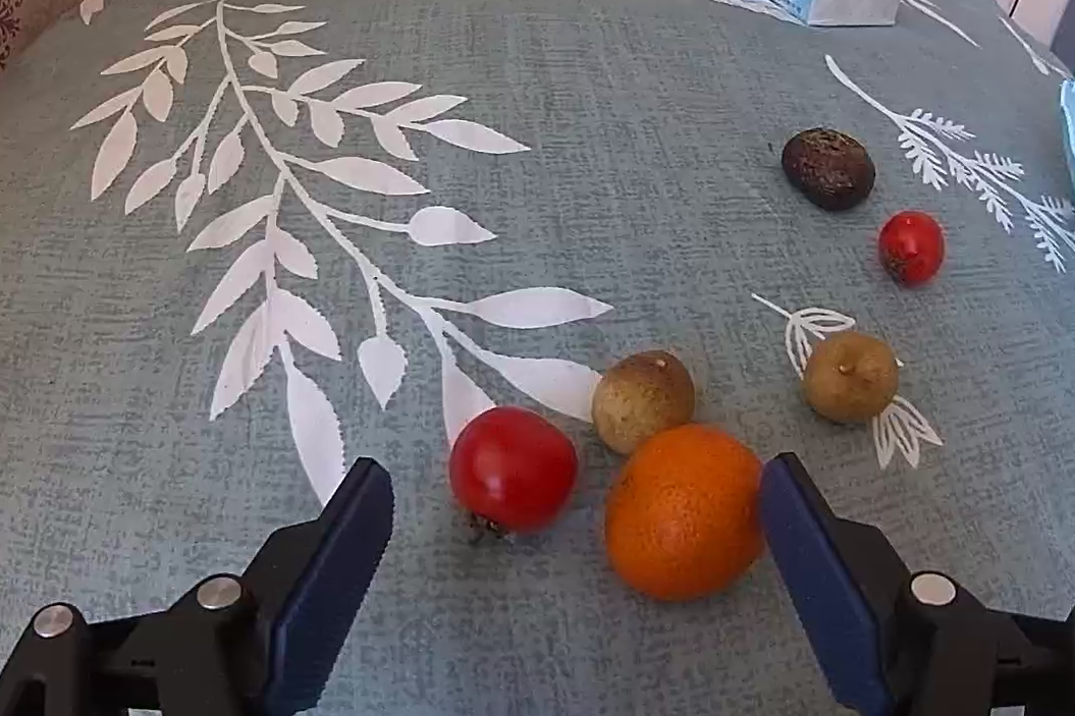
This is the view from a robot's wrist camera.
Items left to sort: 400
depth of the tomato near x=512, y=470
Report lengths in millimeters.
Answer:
131
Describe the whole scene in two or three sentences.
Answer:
Several round pieces of produce, in red, orange, tan and dark brown, lie on a grey-green tablecloth printed with white leafy branches. Two black gripper fingers with dark blue pads reach in from the bottom of the view. Parts of a few pale objects show along the top and right edges.
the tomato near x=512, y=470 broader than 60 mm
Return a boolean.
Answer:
False
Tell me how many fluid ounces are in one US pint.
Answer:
One US pint is 16 US fluid ounces.
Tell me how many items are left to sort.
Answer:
There are 400 items left to sort.
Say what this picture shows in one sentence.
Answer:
A gripper with two dark blue-padded fingers is held over a table with several small fruits and vegetables on a leaf-patterned tablecloth.
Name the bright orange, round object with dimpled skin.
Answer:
It looks like an orange or a mandarin.
